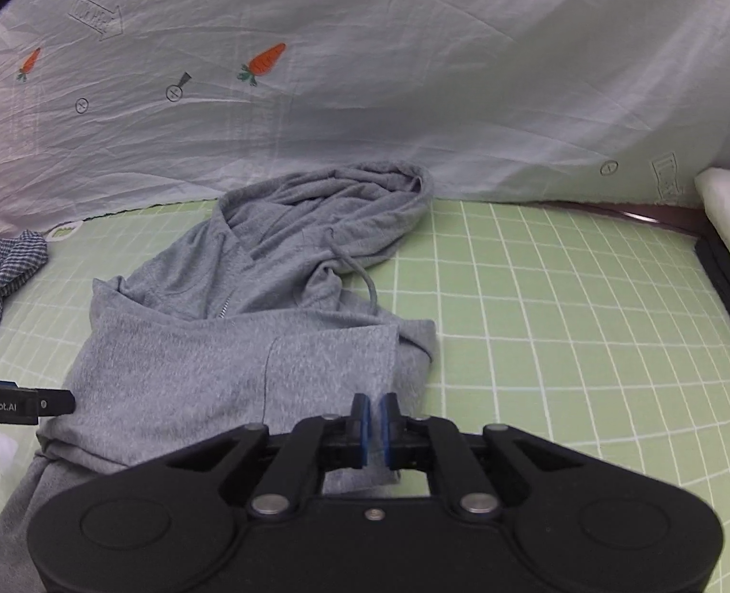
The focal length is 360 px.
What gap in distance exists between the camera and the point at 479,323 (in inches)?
11.03

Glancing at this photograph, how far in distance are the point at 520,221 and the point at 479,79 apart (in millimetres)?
176

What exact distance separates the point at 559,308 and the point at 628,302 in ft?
0.30

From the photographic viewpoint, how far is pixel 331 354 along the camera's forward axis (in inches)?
7.46

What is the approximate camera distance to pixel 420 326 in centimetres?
24.2

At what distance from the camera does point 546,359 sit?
0.822 ft

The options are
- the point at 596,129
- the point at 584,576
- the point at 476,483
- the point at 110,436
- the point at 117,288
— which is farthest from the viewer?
the point at 596,129

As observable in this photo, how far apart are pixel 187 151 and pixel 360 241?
327mm

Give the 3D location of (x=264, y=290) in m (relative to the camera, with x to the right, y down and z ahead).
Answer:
(-0.076, -0.005, 0.263)

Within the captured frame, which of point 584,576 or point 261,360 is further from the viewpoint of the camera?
point 261,360

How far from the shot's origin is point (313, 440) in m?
0.08

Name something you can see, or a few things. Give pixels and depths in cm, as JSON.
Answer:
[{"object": "hoodie", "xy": [237, 364], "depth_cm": 21.7}]

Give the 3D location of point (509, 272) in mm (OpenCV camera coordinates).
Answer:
(140, -24, 326)

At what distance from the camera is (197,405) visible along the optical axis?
18.3cm

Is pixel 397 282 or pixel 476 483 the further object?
pixel 397 282

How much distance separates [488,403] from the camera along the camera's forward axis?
0.23 meters

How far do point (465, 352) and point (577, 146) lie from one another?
0.30 metres

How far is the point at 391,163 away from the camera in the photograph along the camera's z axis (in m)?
0.41
